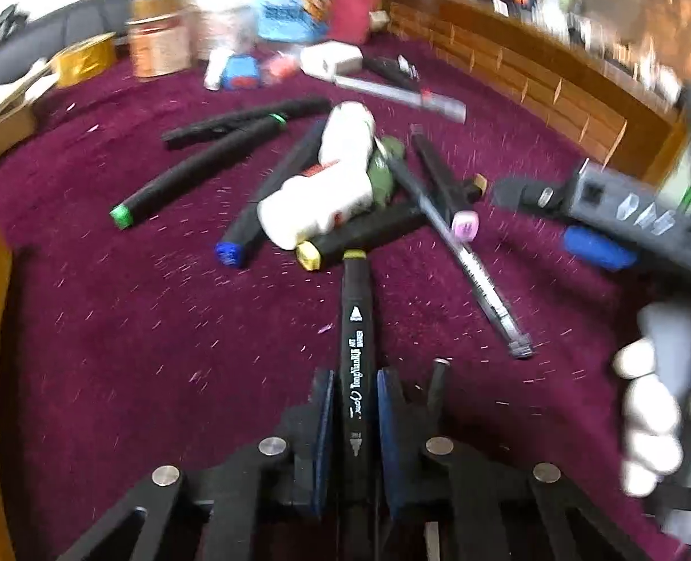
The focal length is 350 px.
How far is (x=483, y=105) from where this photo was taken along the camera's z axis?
1.095ft

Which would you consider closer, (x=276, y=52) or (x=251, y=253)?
(x=251, y=253)

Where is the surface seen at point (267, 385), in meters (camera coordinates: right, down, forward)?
(-0.033, 0.044, 0.140)

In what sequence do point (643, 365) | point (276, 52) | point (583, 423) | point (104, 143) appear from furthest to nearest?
point (276, 52) > point (104, 143) > point (583, 423) > point (643, 365)

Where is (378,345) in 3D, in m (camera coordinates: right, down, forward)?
(0.015, 0.029, 0.159)

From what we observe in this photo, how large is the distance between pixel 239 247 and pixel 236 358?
0.183 feet

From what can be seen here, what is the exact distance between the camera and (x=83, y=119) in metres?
0.259

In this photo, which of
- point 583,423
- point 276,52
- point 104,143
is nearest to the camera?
point 583,423

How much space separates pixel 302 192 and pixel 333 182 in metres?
0.017

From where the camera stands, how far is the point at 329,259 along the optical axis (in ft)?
0.578

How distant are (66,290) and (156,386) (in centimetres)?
8.6

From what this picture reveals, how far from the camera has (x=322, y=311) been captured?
166mm

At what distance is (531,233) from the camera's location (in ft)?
0.738

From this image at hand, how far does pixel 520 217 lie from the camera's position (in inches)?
9.22

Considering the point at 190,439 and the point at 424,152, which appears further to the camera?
the point at 424,152

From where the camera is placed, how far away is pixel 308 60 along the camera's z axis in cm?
33.4

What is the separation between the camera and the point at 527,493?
5.8 centimetres

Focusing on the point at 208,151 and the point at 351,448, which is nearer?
the point at 351,448

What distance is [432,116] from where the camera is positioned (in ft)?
1.026

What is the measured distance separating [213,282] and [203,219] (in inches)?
1.85

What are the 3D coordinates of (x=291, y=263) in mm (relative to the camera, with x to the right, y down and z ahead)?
(-28, -9, 180)

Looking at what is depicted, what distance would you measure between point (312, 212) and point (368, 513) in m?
0.131

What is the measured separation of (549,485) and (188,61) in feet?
1.510
